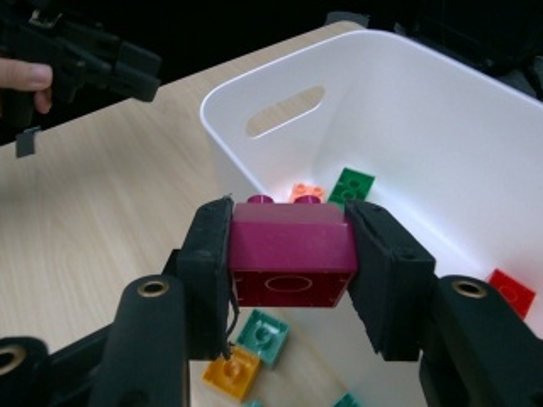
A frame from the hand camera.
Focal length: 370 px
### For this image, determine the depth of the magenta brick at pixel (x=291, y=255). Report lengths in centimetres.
9.0 centimetres.

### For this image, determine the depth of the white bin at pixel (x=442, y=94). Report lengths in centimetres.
28.7 centimetres.

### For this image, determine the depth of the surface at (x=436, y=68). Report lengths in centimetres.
28.0 centimetres.

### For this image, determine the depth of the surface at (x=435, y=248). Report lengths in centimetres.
33.5 centimetres.

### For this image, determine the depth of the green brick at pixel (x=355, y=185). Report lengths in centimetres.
35.7 centimetres.

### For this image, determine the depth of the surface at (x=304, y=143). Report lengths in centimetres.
35.4 centimetres.

